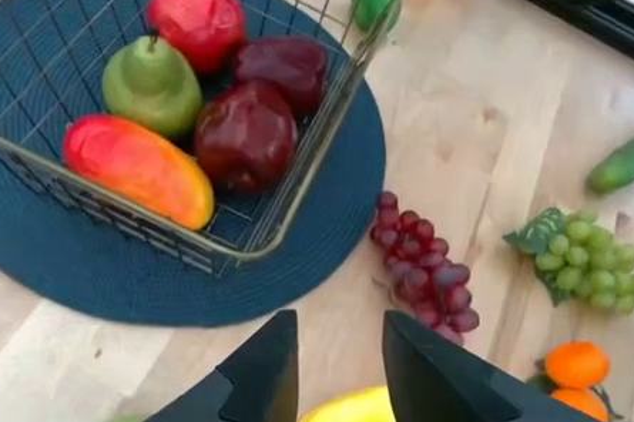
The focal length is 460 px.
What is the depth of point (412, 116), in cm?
47.1
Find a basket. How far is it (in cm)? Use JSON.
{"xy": [42, 64], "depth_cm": 39.7}
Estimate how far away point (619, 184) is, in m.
0.464
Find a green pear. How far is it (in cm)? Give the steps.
Pixel: (151, 90)
Opposite edges: (138, 123), (171, 46)
Span in the image = sqrt((171 - 138)^2 + (123 - 46)^2) = 84 px
Physical span ≈ 6.1 cm
Depth = focal length * physical span / span in the image = 460 * 6.1 / 84 = 33.4 cm
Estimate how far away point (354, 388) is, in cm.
35.3
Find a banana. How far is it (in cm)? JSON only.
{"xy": [358, 415], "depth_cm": 31.4}
